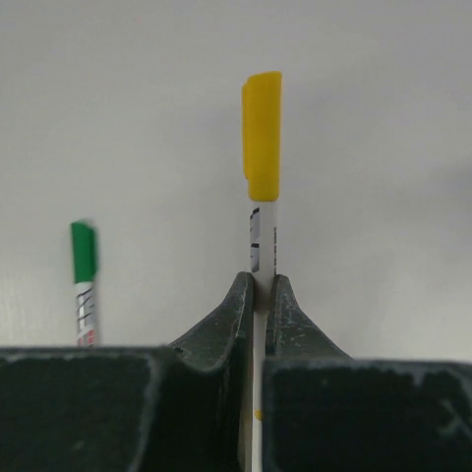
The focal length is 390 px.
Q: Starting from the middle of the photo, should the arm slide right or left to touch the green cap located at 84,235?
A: left
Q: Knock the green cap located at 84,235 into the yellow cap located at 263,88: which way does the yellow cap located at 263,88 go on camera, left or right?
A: right
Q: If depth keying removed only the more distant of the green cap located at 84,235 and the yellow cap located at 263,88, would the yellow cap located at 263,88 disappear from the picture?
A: no
